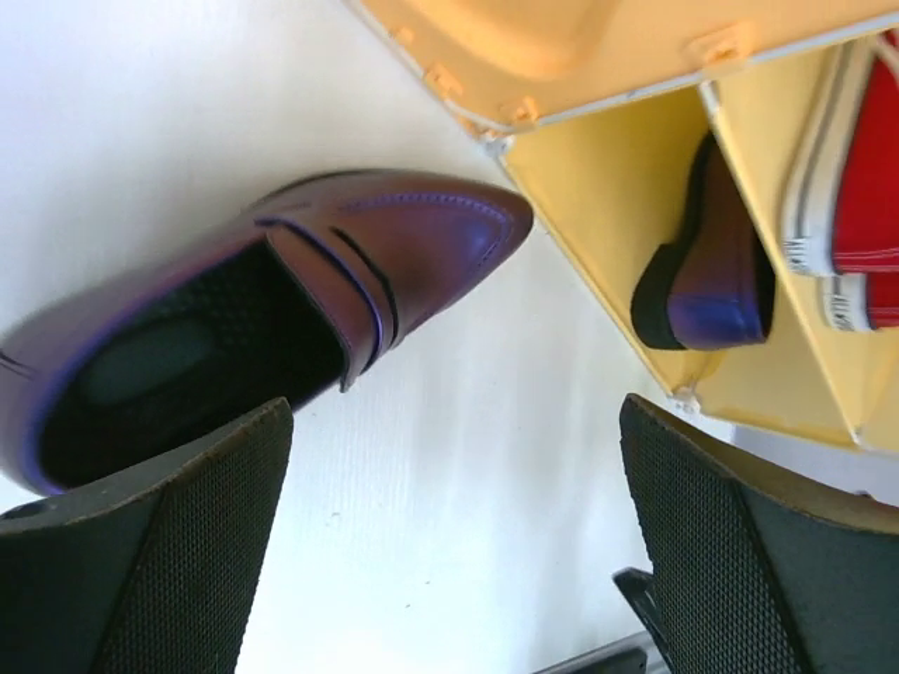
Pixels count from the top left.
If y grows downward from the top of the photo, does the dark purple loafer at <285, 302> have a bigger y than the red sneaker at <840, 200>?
Yes.
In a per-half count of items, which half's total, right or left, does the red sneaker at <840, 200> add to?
Right.
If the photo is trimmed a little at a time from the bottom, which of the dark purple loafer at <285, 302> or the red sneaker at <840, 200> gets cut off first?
The dark purple loafer.
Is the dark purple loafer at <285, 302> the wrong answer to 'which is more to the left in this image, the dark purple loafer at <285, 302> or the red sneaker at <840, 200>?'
No.
